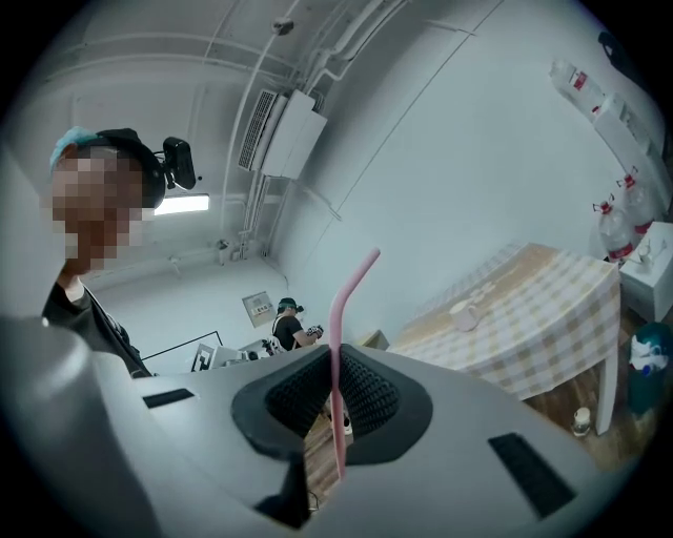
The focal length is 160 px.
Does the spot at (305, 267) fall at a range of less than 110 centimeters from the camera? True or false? False
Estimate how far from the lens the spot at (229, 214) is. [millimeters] It's about 2082 millimeters away.
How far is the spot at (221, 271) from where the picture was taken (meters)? 2.427 meters or so.
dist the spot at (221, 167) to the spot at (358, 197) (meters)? Estimated: 1.918 meters.
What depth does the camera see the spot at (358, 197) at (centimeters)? 134.7 centimeters.
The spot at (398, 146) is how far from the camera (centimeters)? 100.4 centimeters from the camera.
